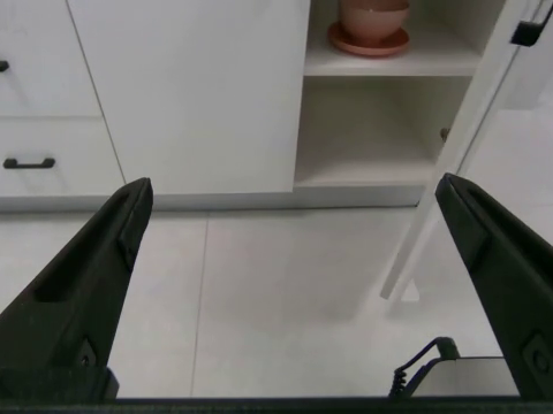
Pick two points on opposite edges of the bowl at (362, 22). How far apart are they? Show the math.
True span ~ 12.1 cm
Edges: (341, 22), (402, 22)
Apparent span = 402 - 341 = 61 px
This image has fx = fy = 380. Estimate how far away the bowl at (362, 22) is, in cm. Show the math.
Depth = focal length * true span / apparent span = 380 * 12.1 / 61 = 75.4 cm
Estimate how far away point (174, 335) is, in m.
0.78
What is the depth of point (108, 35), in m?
0.64
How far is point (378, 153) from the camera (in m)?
1.00
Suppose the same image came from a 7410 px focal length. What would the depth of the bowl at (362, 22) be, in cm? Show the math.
Depth = focal length * true span / apparent span = 7410 * 12.1 / 61 = 1469.9 cm
